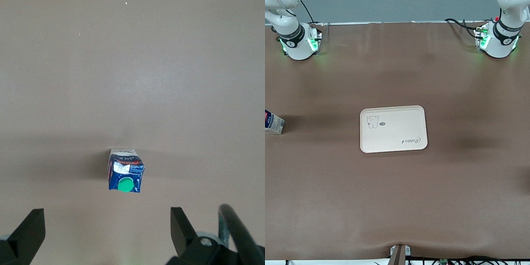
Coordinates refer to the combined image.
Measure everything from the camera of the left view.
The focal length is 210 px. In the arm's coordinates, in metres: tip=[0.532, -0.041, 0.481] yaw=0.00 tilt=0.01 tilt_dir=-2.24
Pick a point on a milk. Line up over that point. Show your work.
Milk: at (126, 177)
Spot straight below the gripper: (117, 133)
Offset right in the image ≈ 0.022 m
Offset up in the image ≈ -0.070 m
Image right, in the arm's axes = (cos(yaw), sin(yaw)) = (cos(0.00), sin(0.00)) = (1.000, 0.000)
Image up, in the arm's axes = (-sin(yaw), cos(yaw)) = (0.000, 1.000)
Move = offset right · image right + offset up · image up = 0.022 · (1.000, 0.000) + (-0.070) · (0.000, 1.000) = (0.022, -0.070) m
Target = tip + move = (0.532, -0.041) + (0.022, -0.070) = (0.554, -0.111) m
Length of the move = √(0.022² + (-0.070)²) = 0.073 m
Lined up before moving (within 0.02 m)? 0.073 ≥ 0.02, so no
